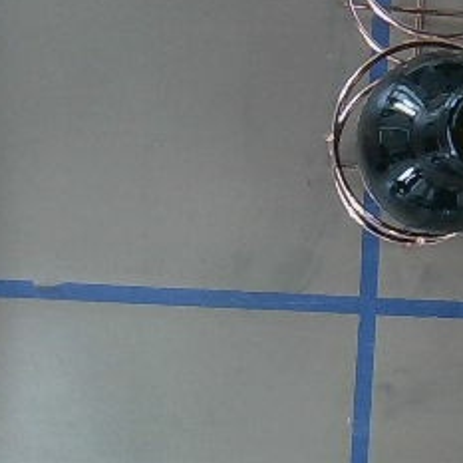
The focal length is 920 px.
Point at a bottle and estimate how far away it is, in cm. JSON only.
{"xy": [444, 126], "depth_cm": 27.8}
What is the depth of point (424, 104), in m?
0.35
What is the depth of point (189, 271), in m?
0.53
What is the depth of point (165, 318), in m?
0.53
